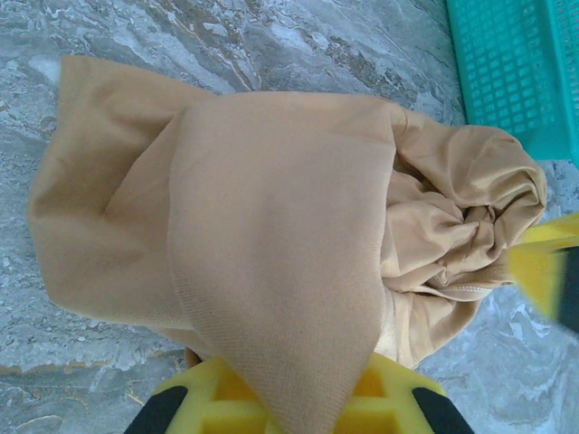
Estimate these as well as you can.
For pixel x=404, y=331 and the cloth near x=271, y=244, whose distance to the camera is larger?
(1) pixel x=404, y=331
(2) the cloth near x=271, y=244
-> (1) pixel x=404, y=331
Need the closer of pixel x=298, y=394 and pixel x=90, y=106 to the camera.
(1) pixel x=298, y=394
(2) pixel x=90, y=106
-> (1) pixel x=298, y=394
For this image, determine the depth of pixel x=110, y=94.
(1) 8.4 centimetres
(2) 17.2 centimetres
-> (2) 17.2 centimetres
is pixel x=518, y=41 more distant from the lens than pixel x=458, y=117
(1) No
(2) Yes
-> (1) No
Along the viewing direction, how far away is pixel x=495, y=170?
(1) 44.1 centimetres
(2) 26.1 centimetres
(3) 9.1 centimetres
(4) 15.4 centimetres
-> (2) 26.1 centimetres
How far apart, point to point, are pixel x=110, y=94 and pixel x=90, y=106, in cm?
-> 1.1 centimetres.
